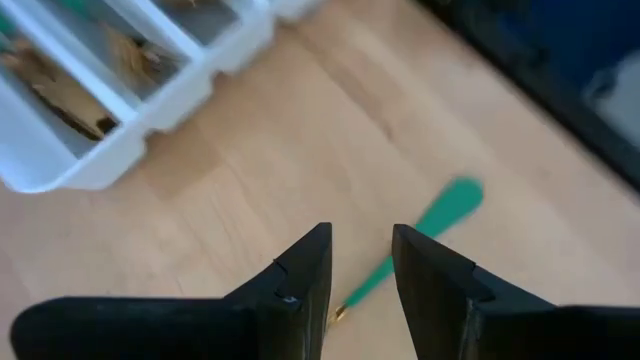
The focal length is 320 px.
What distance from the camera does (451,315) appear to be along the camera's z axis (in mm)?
63

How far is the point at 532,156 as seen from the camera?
8.50 inches

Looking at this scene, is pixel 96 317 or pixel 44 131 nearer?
pixel 96 317

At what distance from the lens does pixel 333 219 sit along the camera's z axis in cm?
20.5

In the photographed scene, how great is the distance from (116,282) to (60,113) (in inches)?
4.79

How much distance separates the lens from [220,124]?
0.730ft

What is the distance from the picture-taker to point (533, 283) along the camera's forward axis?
0.640 feet

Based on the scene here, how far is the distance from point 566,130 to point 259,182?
21.4cm

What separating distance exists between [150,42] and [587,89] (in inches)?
12.26

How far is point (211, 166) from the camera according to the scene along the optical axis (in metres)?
0.215

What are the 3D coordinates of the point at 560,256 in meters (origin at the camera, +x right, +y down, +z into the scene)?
(0.148, 0.045, 0.199)

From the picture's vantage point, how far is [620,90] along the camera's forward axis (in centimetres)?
22.5

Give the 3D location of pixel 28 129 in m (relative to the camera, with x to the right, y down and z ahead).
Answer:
(-0.192, -0.035, 0.209)

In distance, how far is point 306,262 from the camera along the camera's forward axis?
7.6cm

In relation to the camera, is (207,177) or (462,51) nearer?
(207,177)

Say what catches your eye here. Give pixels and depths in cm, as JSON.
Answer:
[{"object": "green-handled utensil", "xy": [430, 222], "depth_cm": 20.4}]

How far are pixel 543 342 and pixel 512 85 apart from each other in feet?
0.783

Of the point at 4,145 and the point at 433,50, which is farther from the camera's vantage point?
the point at 433,50
